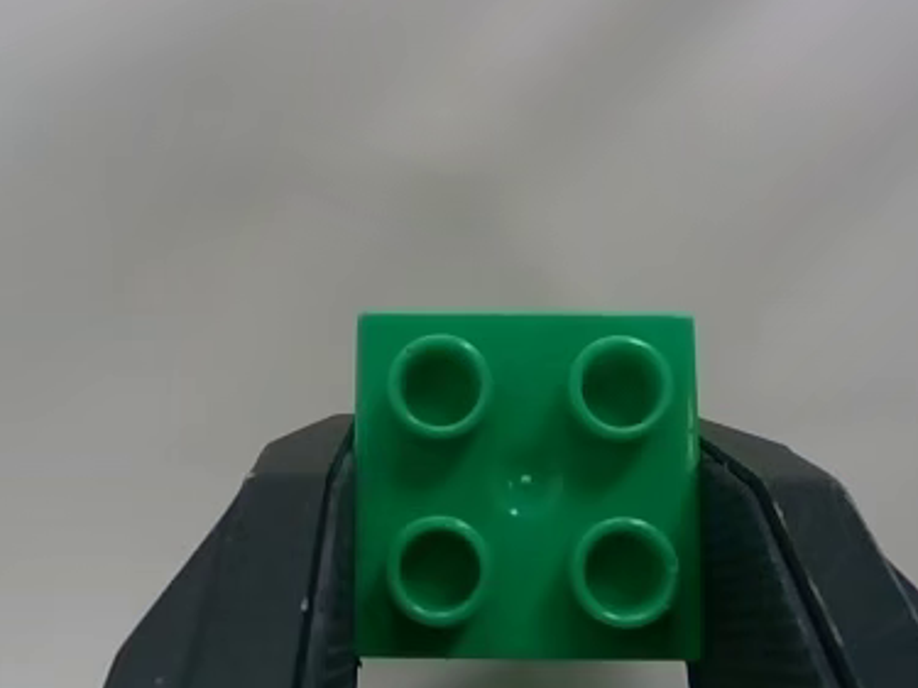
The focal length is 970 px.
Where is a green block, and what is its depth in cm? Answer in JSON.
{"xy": [525, 483], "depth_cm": 8.6}
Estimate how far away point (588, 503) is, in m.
0.086
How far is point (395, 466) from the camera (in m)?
0.087
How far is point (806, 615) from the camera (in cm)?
6.7
